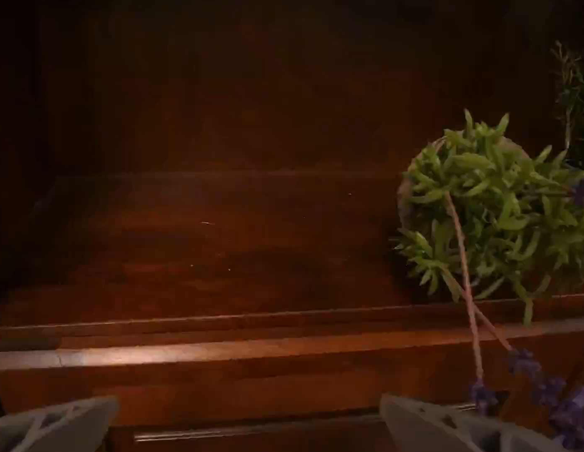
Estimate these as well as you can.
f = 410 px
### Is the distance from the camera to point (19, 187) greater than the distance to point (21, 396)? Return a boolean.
True

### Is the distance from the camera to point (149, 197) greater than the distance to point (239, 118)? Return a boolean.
False

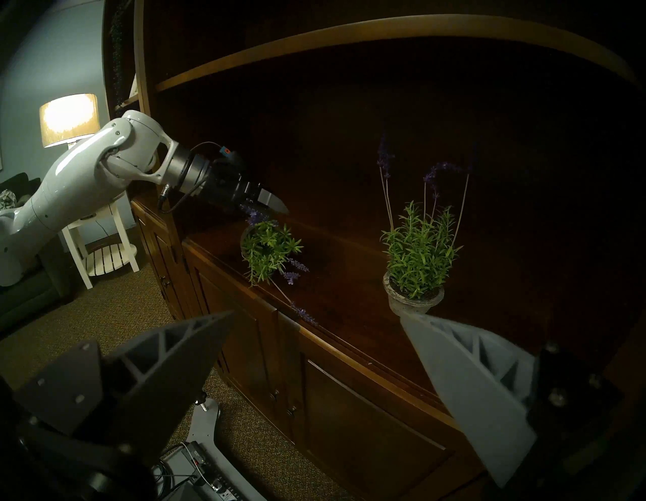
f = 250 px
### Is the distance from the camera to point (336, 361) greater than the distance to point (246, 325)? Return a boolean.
False

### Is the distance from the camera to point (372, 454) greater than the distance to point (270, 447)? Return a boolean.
False

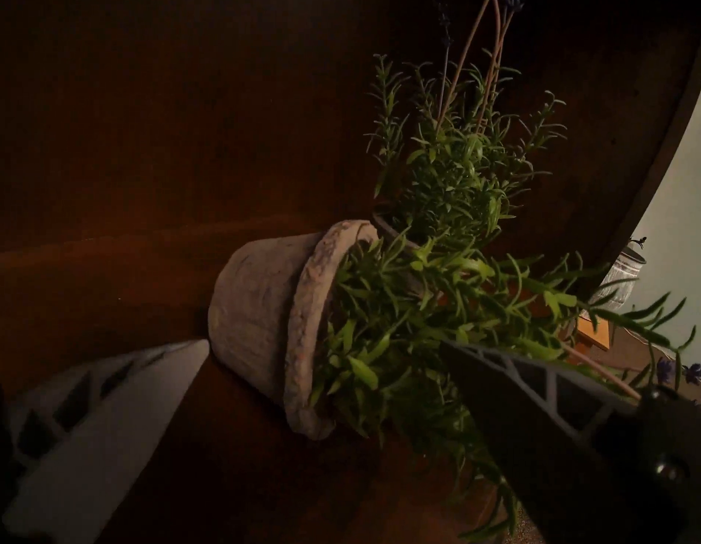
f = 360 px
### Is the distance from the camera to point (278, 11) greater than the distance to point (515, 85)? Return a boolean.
False

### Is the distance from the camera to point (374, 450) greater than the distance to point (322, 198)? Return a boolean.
False

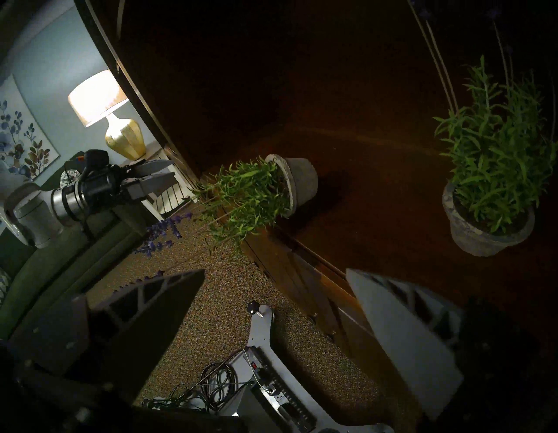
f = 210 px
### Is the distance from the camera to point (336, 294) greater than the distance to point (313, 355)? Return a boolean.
False

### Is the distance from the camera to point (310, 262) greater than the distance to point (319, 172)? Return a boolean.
False

